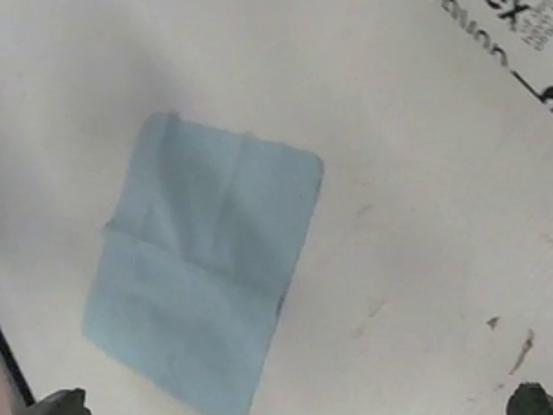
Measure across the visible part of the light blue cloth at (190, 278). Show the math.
True size: about 13.4 cm
Edges: (156, 385), (236, 136)
Size in pixels = sqrt((236 - 156)^2 + (385 - 136)^2) = 262 px
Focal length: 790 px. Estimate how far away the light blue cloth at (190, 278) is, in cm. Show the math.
Depth = focal length * true size / size in pixels = 790 * 13.4 / 262 = 40.4 cm
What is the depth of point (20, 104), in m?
0.532
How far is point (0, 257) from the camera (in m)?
0.525
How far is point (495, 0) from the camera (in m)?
0.270
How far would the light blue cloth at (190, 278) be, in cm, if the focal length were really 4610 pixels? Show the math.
Depth = focal length * true size / size in pixels = 4610 * 13.4 / 262 = 235.8 cm
